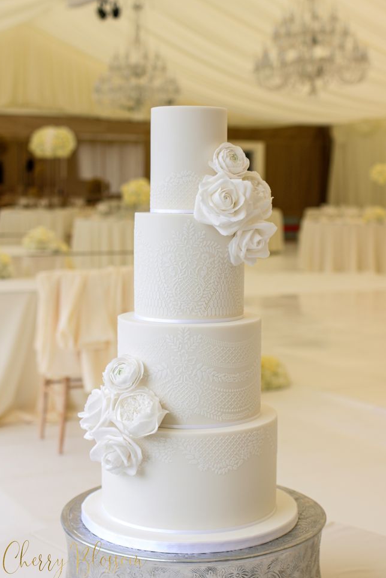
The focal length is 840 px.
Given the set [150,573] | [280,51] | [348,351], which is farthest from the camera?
[280,51]

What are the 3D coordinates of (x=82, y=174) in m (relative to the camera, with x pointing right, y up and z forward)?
(-2.36, 2.45, 18.02)

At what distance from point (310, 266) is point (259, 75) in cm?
420

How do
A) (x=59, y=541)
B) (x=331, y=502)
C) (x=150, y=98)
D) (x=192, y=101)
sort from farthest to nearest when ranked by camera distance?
1. (x=192, y=101)
2. (x=150, y=98)
3. (x=331, y=502)
4. (x=59, y=541)

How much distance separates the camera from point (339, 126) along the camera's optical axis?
19.3 meters

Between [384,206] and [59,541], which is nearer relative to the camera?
[59,541]

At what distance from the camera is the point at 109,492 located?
237cm

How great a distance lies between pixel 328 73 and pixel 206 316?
684 centimetres

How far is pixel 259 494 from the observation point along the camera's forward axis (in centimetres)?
234

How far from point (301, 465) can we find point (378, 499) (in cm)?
52

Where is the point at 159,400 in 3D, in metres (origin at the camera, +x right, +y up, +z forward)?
(-0.09, -0.30, 2.28)

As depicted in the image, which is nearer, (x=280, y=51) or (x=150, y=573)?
(x=150, y=573)

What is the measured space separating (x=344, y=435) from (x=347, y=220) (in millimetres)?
8037

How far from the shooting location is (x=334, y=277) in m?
11.6

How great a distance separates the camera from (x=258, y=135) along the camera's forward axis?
64.3 ft

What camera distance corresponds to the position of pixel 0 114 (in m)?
16.8

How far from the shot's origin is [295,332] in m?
7.51

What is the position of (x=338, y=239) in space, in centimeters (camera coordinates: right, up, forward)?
(208, 71, 1211)

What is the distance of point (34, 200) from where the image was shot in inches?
599

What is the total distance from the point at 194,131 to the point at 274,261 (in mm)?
11771

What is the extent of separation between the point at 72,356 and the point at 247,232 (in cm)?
241

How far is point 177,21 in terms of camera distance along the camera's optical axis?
10.9 meters

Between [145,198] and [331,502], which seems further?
[145,198]
